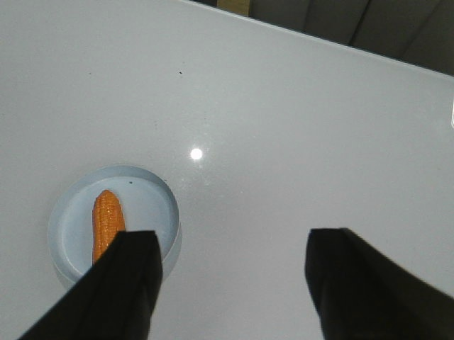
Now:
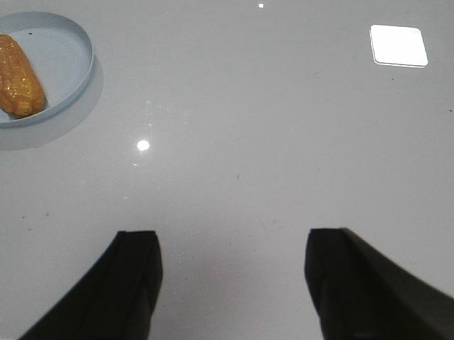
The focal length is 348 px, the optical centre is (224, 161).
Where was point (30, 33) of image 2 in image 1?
[130, 182]
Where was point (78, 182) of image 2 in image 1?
out of view
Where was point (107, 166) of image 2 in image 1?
out of view
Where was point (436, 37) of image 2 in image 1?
out of view
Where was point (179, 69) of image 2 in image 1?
[247, 259]
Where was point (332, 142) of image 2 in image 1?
out of view
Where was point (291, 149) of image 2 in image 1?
out of view
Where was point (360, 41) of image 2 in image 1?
[424, 273]
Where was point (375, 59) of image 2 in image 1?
hidden
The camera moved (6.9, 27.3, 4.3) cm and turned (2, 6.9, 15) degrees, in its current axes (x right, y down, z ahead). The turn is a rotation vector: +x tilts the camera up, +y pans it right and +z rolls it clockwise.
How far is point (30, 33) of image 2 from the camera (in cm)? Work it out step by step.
Same point in image 1: (130, 182)
Lens distortion: small
With the camera's turn undone = (130, 182) rotated by (-2, -6.9, -15) degrees = (94, 225)
Shift in y = 225 − 33 = 192 px
Pixels from centre = 225 − 161 = 64 px
Depth = (focal length × move down − pixels from centre × move ahead) ÷ shift = (348 × 27.3 − 64 × 4.3) ÷ 192 = (9500.4 − 275.2) ÷ 192 = 9225.2 ÷ 192 = 48.0 cm
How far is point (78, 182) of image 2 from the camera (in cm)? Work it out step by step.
Same point in image 1: out of view, so can't triangulate
Depth by eye ≈ 37.6 cm
